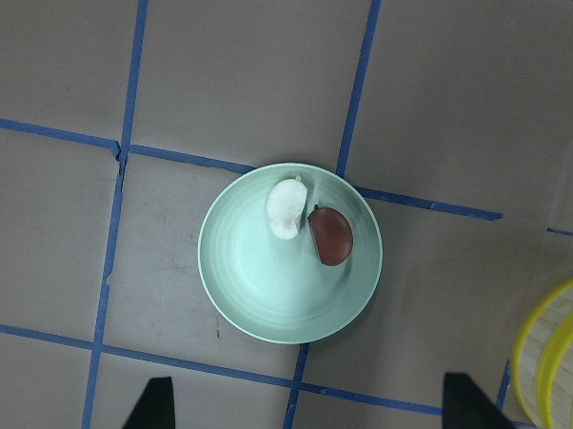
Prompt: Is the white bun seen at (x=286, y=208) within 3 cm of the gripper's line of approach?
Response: Nope

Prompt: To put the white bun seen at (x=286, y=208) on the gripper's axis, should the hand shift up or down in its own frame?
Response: up

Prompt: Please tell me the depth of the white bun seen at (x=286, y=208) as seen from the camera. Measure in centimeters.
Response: 45.8

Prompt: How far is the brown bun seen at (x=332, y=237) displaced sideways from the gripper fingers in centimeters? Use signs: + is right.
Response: 4.9

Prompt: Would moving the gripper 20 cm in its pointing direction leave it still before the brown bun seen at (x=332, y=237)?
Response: Yep

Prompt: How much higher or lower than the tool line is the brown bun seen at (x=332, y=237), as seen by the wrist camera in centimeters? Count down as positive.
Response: -1.6

